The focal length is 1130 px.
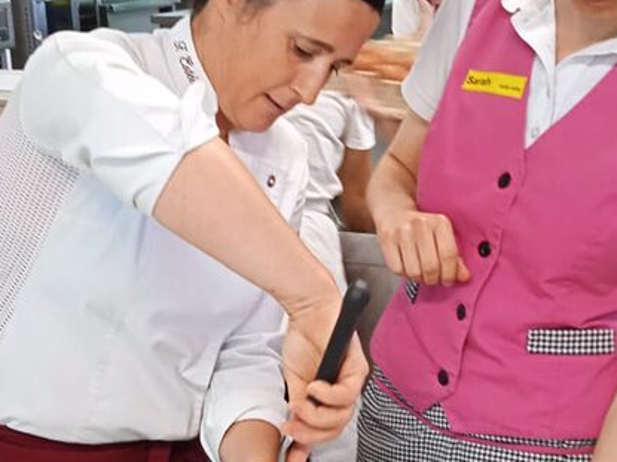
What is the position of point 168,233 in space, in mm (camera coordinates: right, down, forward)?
(-144, 3, 1171)

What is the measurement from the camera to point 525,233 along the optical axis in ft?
3.83

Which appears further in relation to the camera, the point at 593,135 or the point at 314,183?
the point at 314,183

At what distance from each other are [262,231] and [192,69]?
298 millimetres

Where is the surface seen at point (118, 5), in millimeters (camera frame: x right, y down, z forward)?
(-995, -1181, 6030)

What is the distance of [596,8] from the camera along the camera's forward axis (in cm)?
112

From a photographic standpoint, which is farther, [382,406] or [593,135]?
[382,406]

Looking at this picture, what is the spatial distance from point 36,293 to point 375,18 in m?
0.45

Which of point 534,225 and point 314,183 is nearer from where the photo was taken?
point 534,225

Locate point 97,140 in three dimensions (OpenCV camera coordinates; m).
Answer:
(-0.18, -0.08, 0.99)

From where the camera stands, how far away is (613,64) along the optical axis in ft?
3.76

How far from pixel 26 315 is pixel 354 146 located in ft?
3.44

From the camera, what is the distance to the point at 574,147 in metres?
1.14

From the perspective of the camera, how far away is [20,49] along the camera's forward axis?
5.07 m

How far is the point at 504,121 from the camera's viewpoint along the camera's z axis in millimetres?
1192

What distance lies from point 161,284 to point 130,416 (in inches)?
5.9

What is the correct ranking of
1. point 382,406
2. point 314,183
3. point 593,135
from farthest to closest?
point 314,183
point 382,406
point 593,135

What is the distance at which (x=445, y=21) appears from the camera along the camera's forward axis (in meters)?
1.33

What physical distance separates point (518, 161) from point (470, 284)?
0.14m

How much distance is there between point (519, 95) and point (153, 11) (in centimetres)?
544

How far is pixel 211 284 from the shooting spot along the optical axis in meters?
1.22

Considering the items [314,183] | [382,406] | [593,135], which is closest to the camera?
[593,135]

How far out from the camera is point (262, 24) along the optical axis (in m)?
1.13
